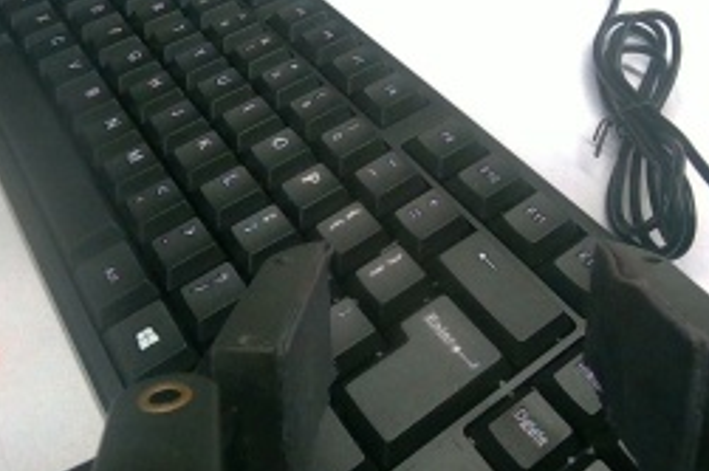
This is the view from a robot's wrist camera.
If the photo were mistakenly rotated 180 degrees and then flipped left-to-right, which side of centre would the key at <492, 280> be on, left or right? right
Compared with panning left, does panning the camera right carry more or less chance of the keyboard at <213, 133> blocking the middle of the view? less
